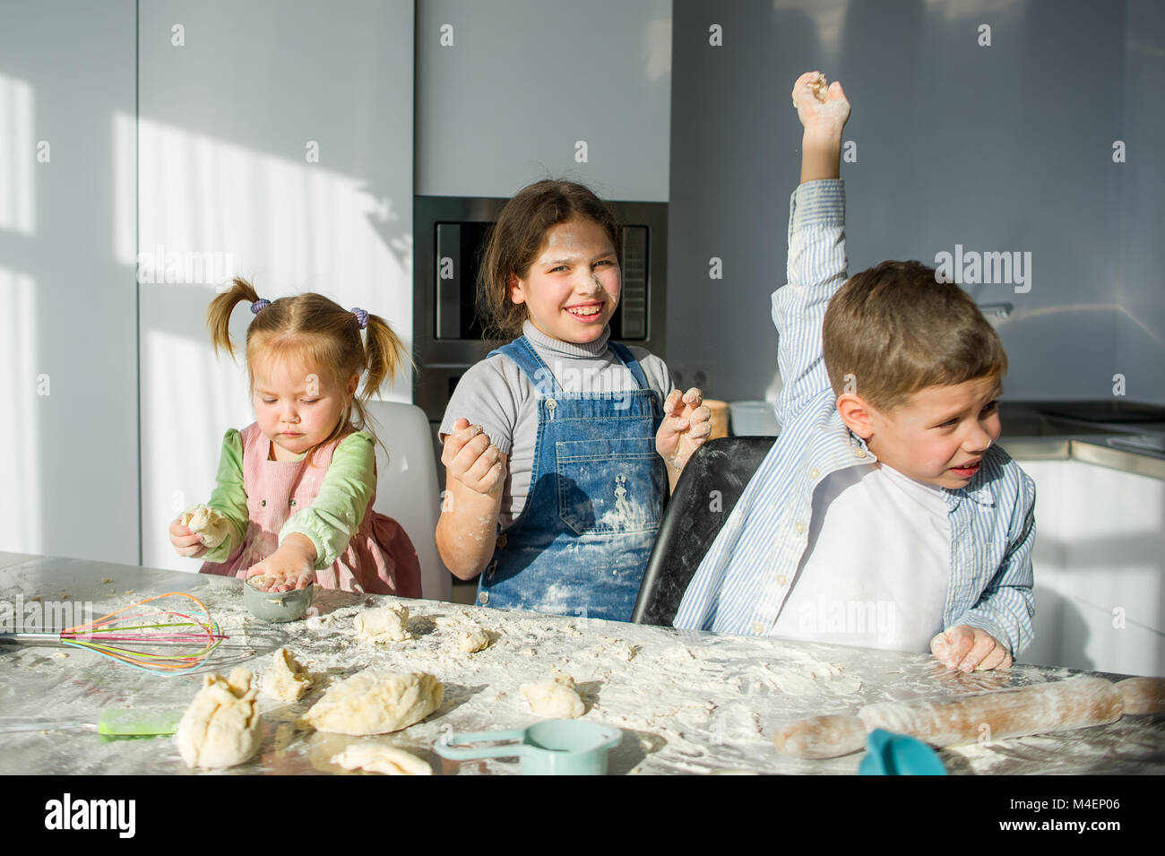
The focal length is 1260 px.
1. 10 inches: is the striped blue shirt near (x=831, y=448) wider than that? Answer yes or no.
yes
2. Could you tell me how long the teal measuring cup is in the real world? Use inches. Roughly is fine. Don't use digits.
five inches
3. what's the real distance the flattened dough piece near (x=375, y=703) to the boy in striped shirt near (x=874, y=454)
Use inches. Roughly is fine. Don't use digits.
twenty-four inches
4. real length of the flattened dough piece near (x=375, y=703)? Use inches. Roughly is fine. Don't use digits.
four inches
